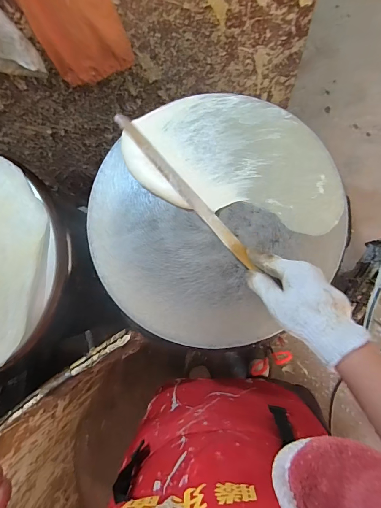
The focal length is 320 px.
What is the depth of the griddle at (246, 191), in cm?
47.3
